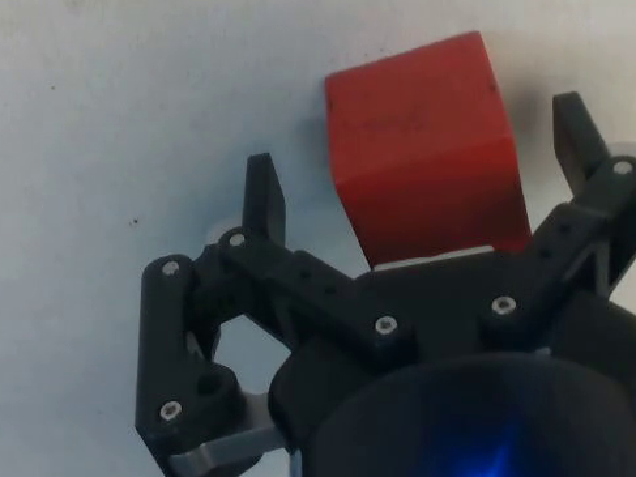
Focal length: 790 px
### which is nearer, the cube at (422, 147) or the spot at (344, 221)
the cube at (422, 147)

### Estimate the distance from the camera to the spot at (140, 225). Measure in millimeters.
295 millimetres

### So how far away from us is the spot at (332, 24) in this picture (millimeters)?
236 millimetres

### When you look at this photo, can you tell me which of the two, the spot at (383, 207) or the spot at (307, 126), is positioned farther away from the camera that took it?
the spot at (307, 126)

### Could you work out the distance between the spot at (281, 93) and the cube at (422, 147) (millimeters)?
60 millimetres

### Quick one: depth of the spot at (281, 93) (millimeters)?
254 millimetres

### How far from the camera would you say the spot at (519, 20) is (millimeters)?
238 millimetres

